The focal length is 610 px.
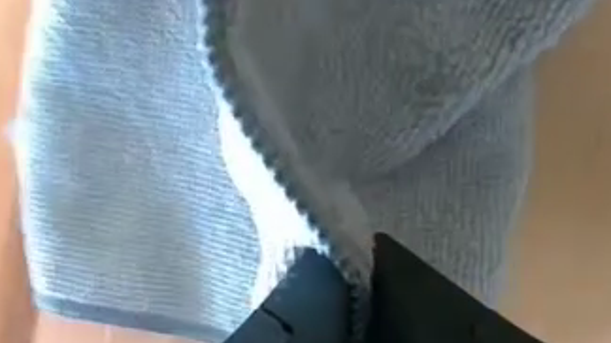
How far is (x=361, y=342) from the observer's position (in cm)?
9.2

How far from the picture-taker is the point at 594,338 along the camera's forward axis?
16.9 centimetres

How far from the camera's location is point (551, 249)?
169 mm

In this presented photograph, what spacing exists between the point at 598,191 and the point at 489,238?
0.112 ft

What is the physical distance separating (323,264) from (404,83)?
0.252 ft

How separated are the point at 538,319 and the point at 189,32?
5.01 inches

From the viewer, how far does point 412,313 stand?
0.245 feet

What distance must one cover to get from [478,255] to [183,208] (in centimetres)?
8.4

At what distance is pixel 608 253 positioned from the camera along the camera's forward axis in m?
0.165

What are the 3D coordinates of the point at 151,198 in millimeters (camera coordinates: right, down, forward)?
(-46, 8, 182)

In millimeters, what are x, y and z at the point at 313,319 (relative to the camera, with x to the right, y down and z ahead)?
(1, 17, 72)

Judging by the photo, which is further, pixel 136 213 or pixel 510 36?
pixel 136 213

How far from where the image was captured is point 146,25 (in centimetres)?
17.3

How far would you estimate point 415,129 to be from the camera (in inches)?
6.02

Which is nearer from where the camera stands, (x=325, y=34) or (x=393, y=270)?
(x=393, y=270)

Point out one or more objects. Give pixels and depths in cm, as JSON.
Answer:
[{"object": "grey microfiber towel", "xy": [396, 19], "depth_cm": 15.4}]

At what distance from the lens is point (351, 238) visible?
0.098 metres

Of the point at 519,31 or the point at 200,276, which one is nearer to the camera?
the point at 519,31
